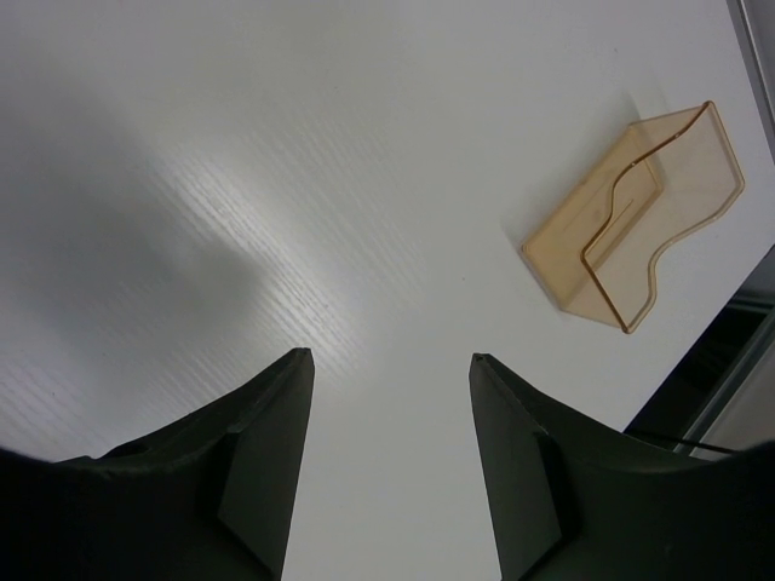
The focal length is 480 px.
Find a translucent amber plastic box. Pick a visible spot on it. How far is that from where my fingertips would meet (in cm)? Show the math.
Where the fingertips would meet: pixel (387, 365), depth: about 14.9 cm
Translucent amber plastic box: pixel (669, 178), depth: about 41.7 cm
Forward = object depth - fingertip depth = 41.7 - 14.9 = 26.8 cm
Right of the fingertips: about 24.4 cm
Down from the fingertips: about -12.6 cm
Distance = sqrt(forward^2 + right^2 + down^2) = sqrt(26.8^2 + 24.4^2 + (-12.6)^2) = 38.4 cm
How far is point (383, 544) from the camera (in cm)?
34.6
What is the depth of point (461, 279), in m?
0.34
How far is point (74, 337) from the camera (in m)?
0.24
